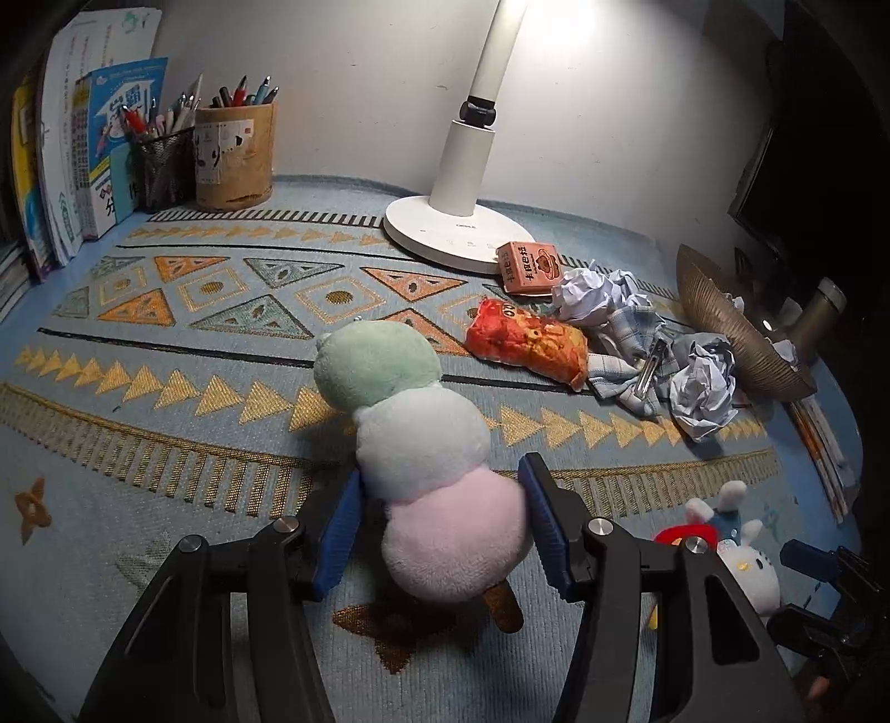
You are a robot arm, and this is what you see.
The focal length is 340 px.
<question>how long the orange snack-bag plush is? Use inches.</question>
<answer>about 3.2 in</answer>
